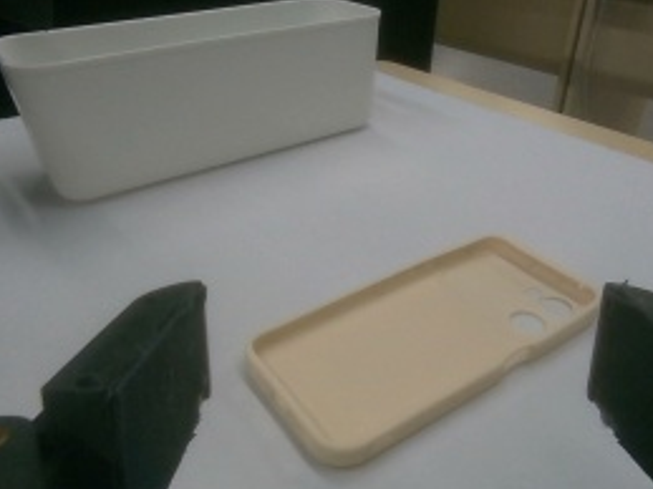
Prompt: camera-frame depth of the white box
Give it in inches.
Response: 14.3 inches.

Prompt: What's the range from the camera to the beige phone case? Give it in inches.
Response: 10.0 inches.

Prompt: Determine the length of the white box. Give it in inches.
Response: 10.0 inches.

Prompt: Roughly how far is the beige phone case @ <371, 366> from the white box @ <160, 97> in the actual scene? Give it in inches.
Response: 9.4 inches.

